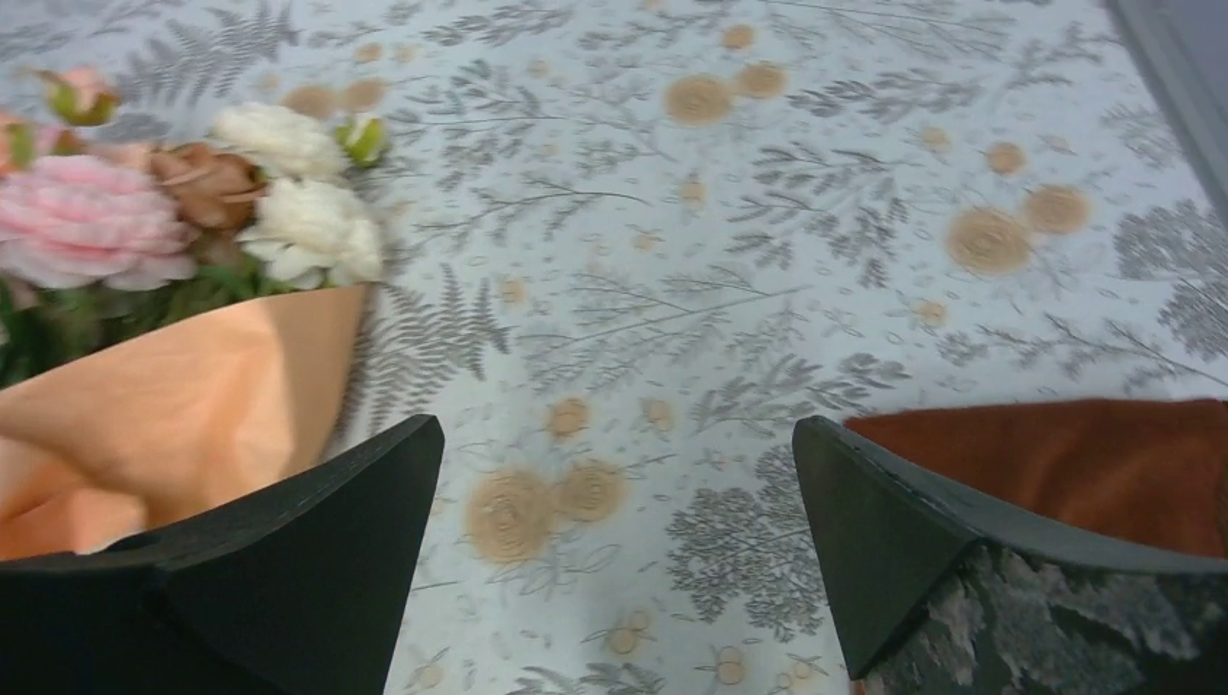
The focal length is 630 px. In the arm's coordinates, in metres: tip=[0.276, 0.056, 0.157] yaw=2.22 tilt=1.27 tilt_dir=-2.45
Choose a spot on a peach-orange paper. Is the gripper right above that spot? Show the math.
Peach-orange paper: at (177, 420)
Going straight down, the gripper lands at: (666, 520)
Offset right in the image: about -0.212 m
Offset up in the image: about 0.039 m
Image right, in the arm's axes = (cos(yaw), sin(yaw)) = (cos(2.22), sin(2.22)) = (-0.605, 0.797)
Image up, in the arm's axes = (-sin(yaw), cos(yaw)) = (-0.797, -0.605)
Move = offset right * image right + offset up * image up = -0.212 * (-0.605, 0.797) + 0.039 * (-0.797, -0.605) = (0.097, -0.193) m
Target = tip + move = (0.276, 0.056) + (0.097, -0.193) = (0.373, -0.137) m
Length of the move = sqrt(0.097^2 + (-0.193)^2) = 0.216 m
Lined up (within 0.02 m)? 0.216 >= 0.02, so no
